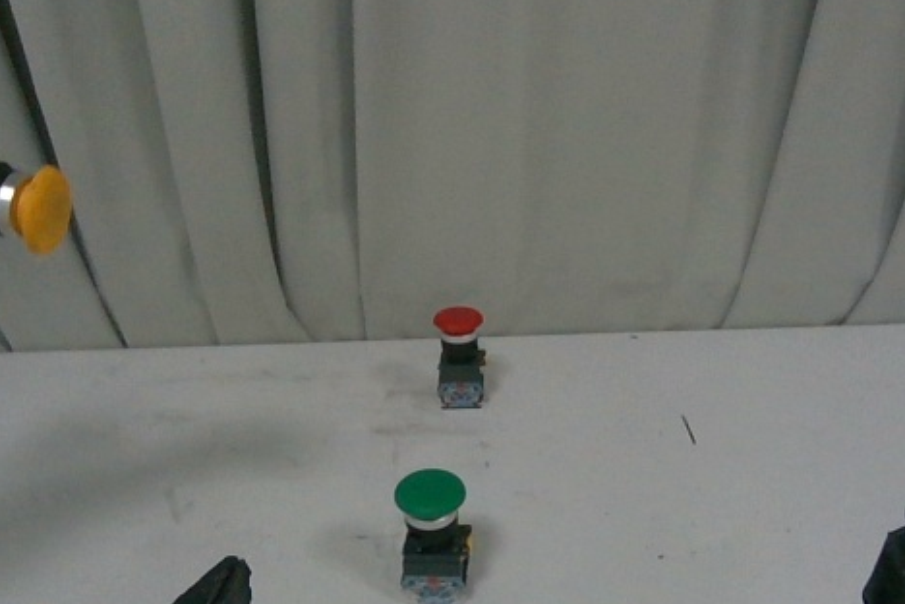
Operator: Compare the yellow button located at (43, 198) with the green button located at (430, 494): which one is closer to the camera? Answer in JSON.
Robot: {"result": "yellow button"}
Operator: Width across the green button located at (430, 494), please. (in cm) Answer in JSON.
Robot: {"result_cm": 3.6}
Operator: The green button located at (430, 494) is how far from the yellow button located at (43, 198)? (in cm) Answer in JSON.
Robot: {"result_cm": 22.4}
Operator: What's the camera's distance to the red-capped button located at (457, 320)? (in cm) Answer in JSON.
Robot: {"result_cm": 58.0}
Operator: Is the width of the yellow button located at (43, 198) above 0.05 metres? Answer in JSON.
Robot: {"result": false}
